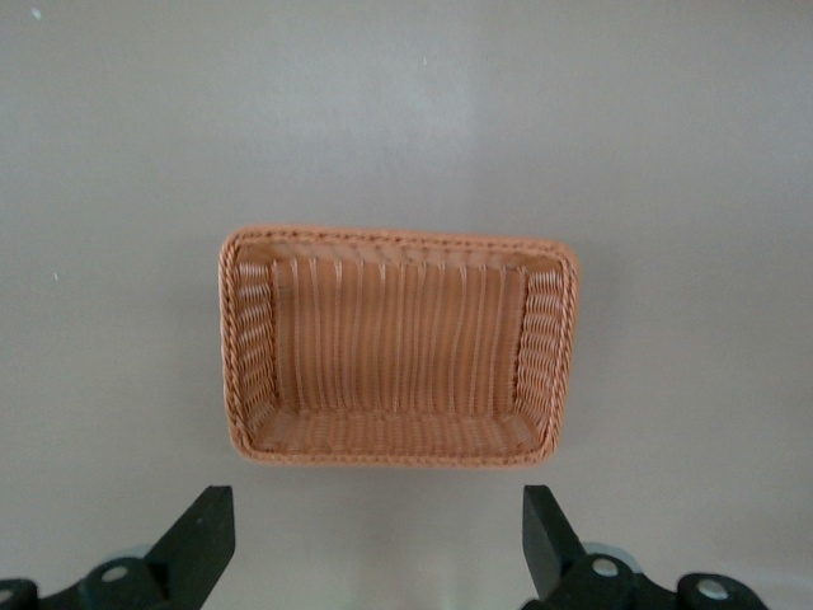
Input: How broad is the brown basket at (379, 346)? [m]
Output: Around 0.239 meters, I'd say.
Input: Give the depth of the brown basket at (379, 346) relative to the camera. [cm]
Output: I'd say 54.3 centimeters.
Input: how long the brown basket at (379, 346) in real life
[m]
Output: 0.344 meters or so.
